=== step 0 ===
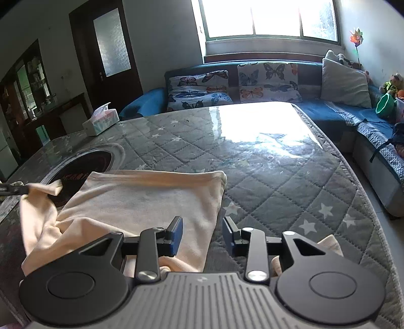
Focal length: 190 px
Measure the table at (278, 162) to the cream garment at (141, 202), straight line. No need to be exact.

~24 cm

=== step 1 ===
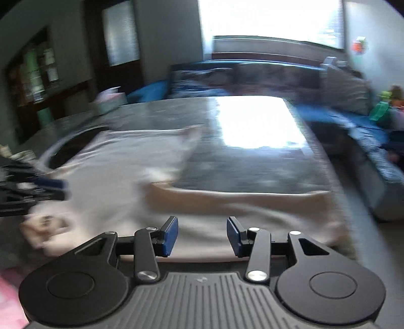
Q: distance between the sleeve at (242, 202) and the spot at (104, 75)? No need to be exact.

~306 cm

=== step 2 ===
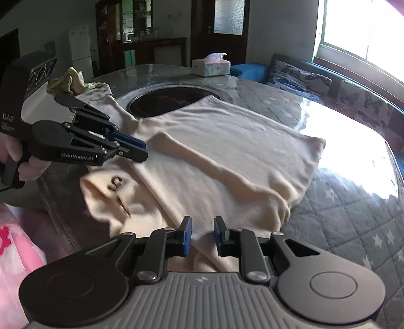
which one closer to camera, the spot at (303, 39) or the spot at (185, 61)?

the spot at (303, 39)

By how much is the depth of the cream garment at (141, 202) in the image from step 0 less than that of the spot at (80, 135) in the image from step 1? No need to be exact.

26 cm

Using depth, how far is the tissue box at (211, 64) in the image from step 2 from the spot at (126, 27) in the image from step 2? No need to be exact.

~464 cm

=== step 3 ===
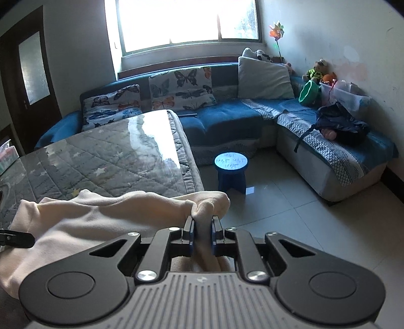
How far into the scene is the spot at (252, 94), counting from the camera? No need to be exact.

~178 cm

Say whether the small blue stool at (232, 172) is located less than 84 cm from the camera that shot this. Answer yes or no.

no

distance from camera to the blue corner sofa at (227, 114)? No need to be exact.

~144 cm

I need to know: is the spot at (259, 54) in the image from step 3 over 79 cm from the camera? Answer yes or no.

yes

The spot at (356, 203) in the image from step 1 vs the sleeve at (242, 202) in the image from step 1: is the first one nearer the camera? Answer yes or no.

no

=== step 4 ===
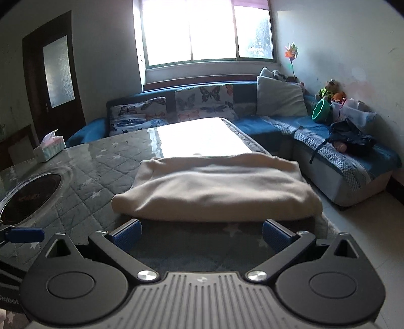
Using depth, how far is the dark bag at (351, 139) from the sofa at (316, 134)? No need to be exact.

~35 cm

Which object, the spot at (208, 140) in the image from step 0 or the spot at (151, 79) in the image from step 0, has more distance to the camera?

the spot at (151, 79) in the image from step 0

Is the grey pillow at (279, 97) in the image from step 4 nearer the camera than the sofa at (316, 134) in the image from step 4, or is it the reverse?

the sofa

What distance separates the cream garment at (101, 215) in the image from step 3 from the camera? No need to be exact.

~16 cm

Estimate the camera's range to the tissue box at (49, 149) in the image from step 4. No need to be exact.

~53 cm

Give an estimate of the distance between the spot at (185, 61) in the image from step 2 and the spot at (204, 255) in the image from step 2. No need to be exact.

~298 cm

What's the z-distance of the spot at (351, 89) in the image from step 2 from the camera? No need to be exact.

~122 cm

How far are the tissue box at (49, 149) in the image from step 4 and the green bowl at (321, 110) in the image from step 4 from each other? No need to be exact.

~208 cm

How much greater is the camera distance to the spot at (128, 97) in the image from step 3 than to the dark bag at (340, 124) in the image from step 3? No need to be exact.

~72 cm

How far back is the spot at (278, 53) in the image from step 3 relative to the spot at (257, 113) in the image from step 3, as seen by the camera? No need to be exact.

~64 cm

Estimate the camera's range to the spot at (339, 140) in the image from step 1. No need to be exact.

~127 cm

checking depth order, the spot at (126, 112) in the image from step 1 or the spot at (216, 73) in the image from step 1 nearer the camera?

the spot at (126, 112) in the image from step 1

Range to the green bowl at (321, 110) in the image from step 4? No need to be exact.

~151 cm

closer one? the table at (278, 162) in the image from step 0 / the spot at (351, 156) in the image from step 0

the table at (278, 162) in the image from step 0

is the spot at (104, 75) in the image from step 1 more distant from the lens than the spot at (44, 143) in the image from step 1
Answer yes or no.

yes

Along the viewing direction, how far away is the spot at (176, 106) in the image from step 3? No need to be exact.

~163 cm

